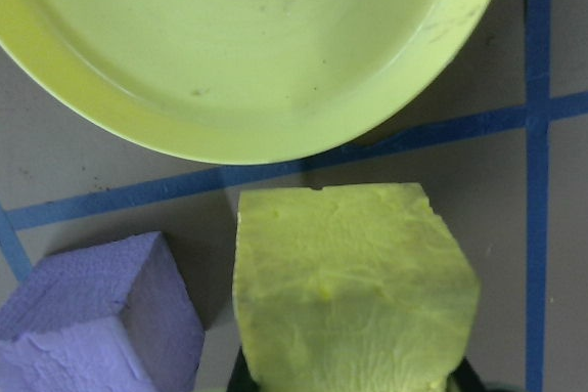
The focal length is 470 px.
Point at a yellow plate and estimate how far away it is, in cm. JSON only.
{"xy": [227, 49], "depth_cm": 19.2}
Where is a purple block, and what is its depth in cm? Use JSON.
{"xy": [97, 338], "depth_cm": 16.7}
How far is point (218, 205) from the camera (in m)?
0.227
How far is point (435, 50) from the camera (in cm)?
18.8
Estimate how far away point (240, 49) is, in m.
0.192
